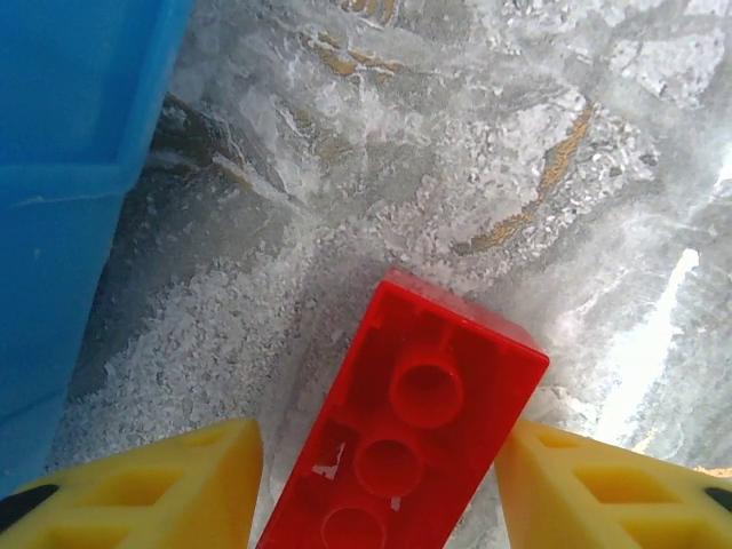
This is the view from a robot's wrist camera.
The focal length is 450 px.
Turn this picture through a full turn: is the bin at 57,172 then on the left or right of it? left
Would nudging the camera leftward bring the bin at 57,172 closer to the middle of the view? yes
